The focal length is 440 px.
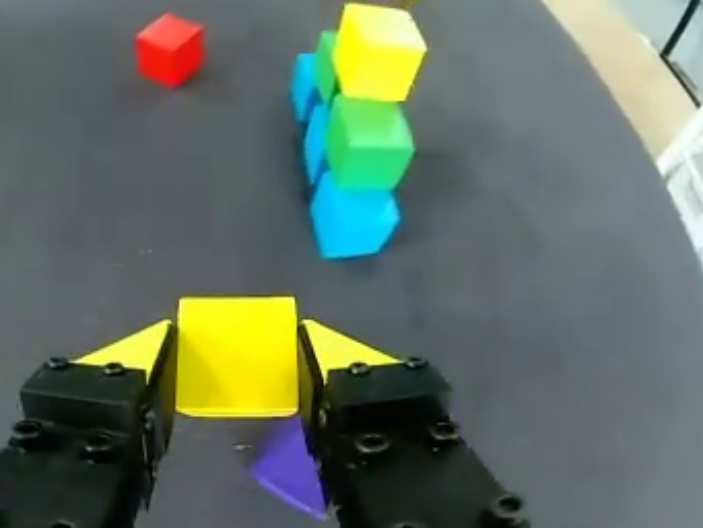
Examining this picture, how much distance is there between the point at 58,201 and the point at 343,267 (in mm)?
146

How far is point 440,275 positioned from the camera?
0.725ft

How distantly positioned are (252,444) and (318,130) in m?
0.15

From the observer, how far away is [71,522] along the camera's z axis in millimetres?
43

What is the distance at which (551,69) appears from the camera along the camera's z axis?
0.35m

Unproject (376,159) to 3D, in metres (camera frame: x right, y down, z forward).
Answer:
(0.010, -0.041, 0.172)

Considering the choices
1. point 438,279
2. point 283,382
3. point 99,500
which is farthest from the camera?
point 438,279

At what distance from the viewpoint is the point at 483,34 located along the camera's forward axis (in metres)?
0.35

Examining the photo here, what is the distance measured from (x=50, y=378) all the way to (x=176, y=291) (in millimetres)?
118

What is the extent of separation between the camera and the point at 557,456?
0.630 ft

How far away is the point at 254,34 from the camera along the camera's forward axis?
27.1cm

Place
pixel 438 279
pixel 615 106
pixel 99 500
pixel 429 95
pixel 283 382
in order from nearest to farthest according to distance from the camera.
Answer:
pixel 99 500, pixel 283 382, pixel 438 279, pixel 429 95, pixel 615 106

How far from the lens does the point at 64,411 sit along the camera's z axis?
6.2 cm

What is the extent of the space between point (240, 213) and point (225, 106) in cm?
7.5

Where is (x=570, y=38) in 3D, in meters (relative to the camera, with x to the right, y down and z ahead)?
(0.264, -0.231, 0.404)

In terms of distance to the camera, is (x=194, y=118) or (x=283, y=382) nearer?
(x=283, y=382)

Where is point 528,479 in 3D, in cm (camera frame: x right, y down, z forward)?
(9.1, 10.9, 18.4)

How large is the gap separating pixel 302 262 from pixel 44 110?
0.18m

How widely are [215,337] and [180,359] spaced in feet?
0.04

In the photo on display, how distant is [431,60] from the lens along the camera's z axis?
30.5 centimetres

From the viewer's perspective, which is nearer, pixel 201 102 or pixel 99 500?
pixel 99 500

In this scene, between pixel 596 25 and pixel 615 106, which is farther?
pixel 596 25

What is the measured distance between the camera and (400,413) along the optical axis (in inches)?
2.99
